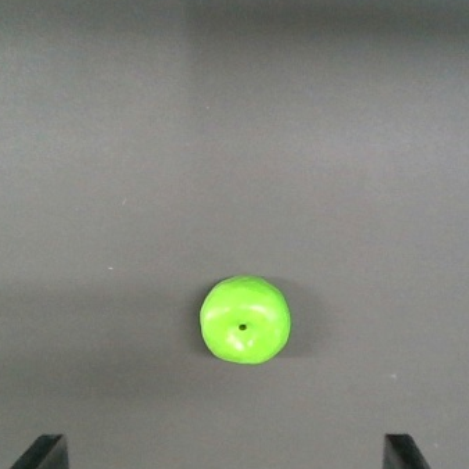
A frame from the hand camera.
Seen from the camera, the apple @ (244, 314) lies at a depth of 447 mm.
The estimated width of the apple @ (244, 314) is 77 mm.
